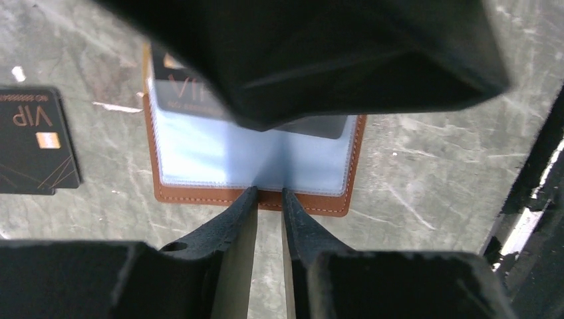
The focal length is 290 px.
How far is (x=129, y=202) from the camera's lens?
0.533 ft

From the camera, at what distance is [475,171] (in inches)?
5.70

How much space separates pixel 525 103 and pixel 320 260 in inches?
5.91

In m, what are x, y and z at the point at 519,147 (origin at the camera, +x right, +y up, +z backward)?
(0.117, 0.007, -0.139)

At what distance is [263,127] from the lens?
0.097 m

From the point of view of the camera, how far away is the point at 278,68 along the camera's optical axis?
0.062m

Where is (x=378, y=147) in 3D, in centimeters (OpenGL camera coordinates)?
(4.8, 0.7, -14.3)

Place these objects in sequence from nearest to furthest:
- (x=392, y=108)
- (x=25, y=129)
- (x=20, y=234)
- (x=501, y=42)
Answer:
(x=392, y=108), (x=501, y=42), (x=25, y=129), (x=20, y=234)

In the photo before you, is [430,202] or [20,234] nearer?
[430,202]

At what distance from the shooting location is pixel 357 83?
0.064 meters

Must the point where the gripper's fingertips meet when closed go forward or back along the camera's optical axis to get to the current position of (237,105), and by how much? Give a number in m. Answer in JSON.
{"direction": "back", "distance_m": 0.067}

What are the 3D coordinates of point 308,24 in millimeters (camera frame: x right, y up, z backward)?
(5, 24, -51)

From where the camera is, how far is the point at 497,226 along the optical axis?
15.5cm

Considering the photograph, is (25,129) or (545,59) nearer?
(545,59)

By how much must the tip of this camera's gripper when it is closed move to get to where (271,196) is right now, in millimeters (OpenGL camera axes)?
(1, -1, -3)

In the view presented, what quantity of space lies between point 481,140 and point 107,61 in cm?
18.5

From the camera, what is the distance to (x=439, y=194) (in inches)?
5.92

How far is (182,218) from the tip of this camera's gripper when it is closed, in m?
0.055

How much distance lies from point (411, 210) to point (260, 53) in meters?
0.130

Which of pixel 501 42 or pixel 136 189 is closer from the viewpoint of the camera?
pixel 501 42

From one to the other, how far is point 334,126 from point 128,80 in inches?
4.03

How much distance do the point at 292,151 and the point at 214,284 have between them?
0.092 metres

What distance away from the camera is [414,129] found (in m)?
0.139

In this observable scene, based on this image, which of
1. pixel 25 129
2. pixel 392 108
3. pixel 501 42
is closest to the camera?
pixel 392 108

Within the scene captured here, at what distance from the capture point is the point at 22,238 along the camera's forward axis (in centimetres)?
18.2

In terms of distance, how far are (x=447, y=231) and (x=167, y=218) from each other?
15.8cm

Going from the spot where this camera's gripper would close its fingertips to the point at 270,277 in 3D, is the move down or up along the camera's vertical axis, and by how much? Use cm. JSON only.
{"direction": "down", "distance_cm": 5.4}
